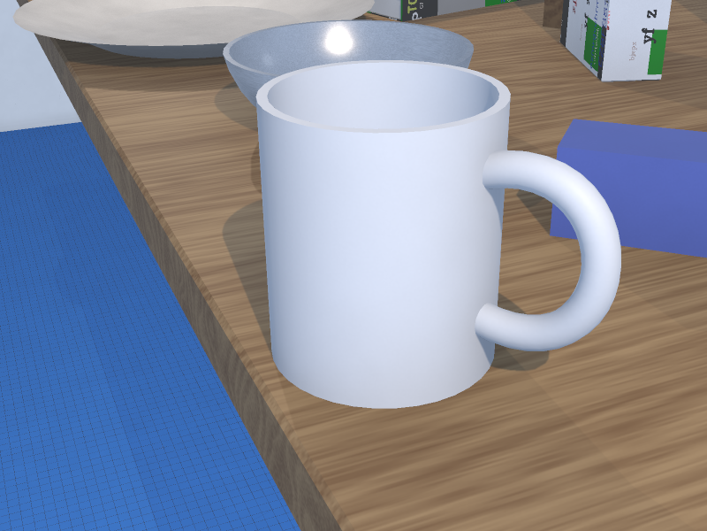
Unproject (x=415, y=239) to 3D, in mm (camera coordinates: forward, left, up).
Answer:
(240, -16, 7)

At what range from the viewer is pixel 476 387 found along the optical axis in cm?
27.1

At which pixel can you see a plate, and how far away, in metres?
[173,22], 0.690 metres

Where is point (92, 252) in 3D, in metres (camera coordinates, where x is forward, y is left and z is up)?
(2.481, 0.687, 0.034)

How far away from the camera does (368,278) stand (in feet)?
0.80

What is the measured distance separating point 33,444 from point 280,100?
163.1 cm

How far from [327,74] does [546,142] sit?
0.20m

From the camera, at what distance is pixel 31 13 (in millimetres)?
657

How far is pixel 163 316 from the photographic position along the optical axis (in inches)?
85.54

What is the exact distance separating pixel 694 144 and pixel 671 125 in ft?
0.46

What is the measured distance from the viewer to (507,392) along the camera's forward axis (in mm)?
268

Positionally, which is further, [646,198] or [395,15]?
[395,15]

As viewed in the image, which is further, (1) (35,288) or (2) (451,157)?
(1) (35,288)

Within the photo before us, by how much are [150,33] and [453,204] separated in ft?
1.56

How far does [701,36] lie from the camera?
646 millimetres

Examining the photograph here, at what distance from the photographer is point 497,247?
0.26 m

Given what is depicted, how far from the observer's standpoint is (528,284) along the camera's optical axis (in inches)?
12.85

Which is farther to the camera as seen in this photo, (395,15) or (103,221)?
(103,221)
